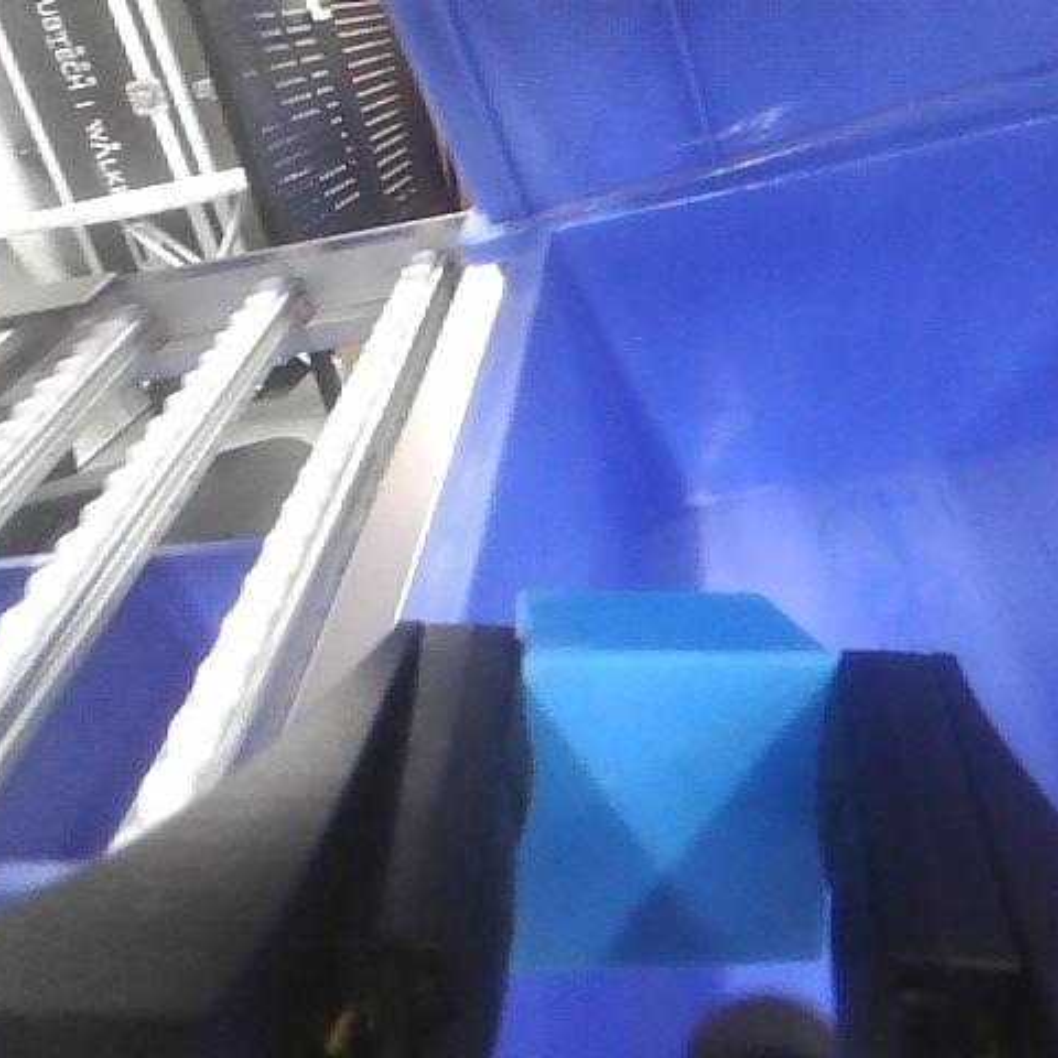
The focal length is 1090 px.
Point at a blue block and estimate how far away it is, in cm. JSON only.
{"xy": [668, 849], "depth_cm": 11.8}
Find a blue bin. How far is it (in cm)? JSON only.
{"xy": [1012, 395], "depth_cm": 54.3}
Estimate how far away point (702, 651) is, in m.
0.114
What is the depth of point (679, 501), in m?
0.573
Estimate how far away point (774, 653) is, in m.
0.113
